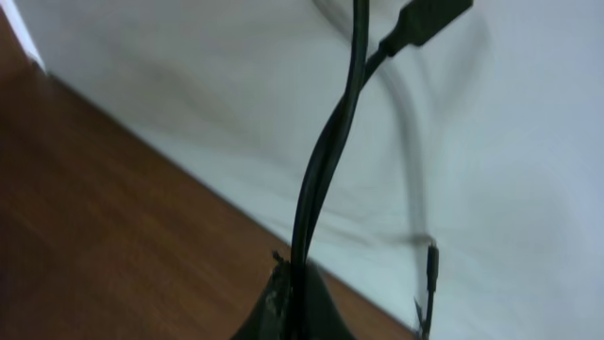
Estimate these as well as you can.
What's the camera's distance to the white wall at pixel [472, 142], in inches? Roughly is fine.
7 in.
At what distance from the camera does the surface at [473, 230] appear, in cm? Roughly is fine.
23 cm.
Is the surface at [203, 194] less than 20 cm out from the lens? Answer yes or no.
No.
